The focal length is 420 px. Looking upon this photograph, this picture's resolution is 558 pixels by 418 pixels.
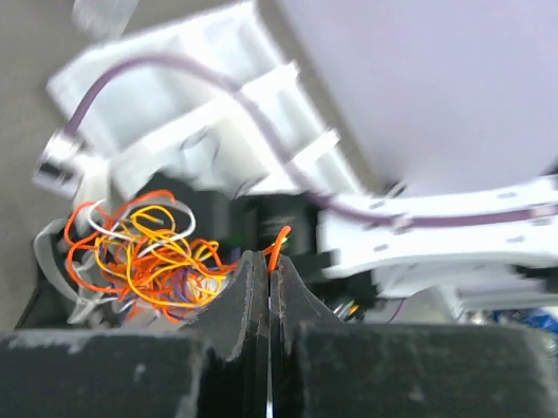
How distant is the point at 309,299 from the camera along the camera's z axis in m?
0.100

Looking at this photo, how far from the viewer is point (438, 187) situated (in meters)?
0.817

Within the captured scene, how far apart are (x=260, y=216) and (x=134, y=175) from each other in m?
0.214

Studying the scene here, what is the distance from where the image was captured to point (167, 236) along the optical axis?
0.262m

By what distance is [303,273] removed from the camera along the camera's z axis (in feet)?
1.042

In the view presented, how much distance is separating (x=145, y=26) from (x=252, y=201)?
1.284 feet

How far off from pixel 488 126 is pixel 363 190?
23.9 centimetres

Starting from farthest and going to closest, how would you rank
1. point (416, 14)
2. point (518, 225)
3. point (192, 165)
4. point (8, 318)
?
point (416, 14)
point (192, 165)
point (8, 318)
point (518, 225)

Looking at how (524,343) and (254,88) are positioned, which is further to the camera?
(254,88)

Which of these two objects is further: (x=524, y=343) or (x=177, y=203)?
(x=177, y=203)

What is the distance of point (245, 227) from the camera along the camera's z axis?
330 millimetres

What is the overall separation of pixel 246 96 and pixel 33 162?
27.5 cm

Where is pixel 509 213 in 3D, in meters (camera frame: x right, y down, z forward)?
(0.165, 0.003, 0.295)

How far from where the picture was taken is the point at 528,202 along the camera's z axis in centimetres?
29.6

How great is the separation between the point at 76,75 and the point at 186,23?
0.522 ft

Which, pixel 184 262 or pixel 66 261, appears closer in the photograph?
pixel 184 262

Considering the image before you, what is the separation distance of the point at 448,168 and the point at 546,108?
19.1 cm

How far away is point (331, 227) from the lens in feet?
1.065

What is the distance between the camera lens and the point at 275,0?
772 mm

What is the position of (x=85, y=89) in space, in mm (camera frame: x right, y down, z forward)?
(-242, -149, 513)

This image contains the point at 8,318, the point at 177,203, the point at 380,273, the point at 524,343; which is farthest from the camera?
the point at 380,273

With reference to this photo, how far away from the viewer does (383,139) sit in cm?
84.3

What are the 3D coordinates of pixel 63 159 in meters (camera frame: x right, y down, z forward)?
(-0.166, -0.038, 0.319)
